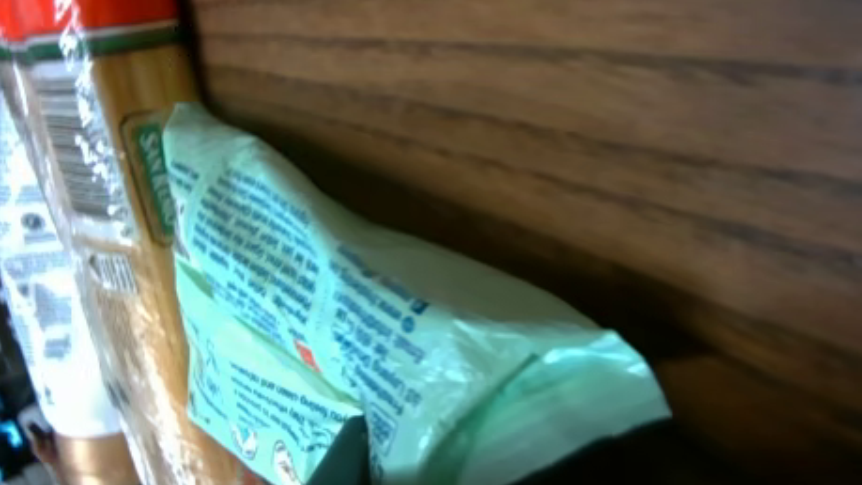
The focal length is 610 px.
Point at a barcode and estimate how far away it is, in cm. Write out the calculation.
Position in the image: (79, 136)
Edges: (61, 78), (103, 218)
Size in pixels = sqrt((103 - 61)**2 + (218 - 78)**2) = 146 px
Real size ~ 3.4 cm
Depth = focal length * real size / size in pixels = 610 * 3.4 / 146 = 14.2 cm
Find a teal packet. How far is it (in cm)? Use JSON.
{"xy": [350, 322], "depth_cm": 8.5}
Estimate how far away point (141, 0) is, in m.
0.135
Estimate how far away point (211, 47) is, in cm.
14.3
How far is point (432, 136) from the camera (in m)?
0.089
